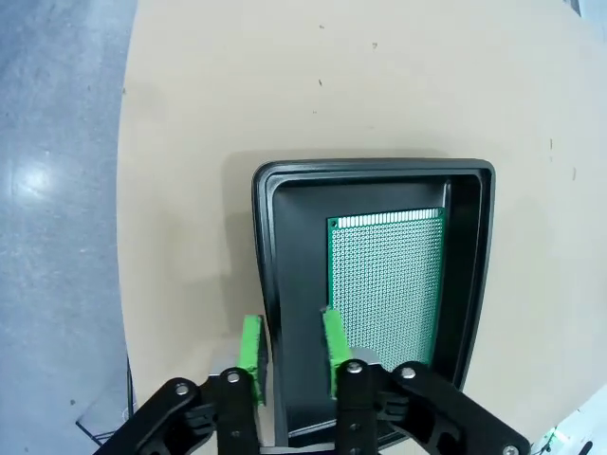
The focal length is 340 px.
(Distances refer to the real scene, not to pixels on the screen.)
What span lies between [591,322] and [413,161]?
0.434 meters

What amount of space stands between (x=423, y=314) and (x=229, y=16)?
211mm

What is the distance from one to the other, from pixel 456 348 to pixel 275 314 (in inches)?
5.29

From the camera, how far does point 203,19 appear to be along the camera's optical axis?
5.58 inches

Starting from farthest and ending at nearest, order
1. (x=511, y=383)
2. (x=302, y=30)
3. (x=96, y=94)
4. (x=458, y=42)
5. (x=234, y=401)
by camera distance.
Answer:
(x=96, y=94) > (x=511, y=383) > (x=458, y=42) > (x=302, y=30) > (x=234, y=401)

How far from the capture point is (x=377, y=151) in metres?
0.185

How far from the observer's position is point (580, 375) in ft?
1.254

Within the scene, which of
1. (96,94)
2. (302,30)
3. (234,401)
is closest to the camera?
(234,401)

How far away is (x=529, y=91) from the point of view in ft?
0.716

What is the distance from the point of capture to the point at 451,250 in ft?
0.675

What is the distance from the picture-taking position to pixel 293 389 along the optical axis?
0.629 ft

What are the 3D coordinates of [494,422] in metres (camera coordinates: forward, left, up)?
(0.070, -0.050, -0.050)

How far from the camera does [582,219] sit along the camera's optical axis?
0.280 metres

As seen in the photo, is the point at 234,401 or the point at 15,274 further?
the point at 15,274

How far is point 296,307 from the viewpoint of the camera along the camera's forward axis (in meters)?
0.182

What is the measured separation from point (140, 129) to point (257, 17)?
81mm

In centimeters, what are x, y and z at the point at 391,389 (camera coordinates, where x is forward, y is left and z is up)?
(9.4, -2.7, -4.8)

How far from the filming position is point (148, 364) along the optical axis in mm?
168

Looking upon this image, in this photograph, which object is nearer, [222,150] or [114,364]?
[222,150]

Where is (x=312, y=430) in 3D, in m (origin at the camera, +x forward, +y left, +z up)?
(0.201, -0.007, -0.132)

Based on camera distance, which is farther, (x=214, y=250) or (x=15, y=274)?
(x=15, y=274)

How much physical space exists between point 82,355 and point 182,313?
113.8 cm

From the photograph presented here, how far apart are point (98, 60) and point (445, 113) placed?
1.022 m
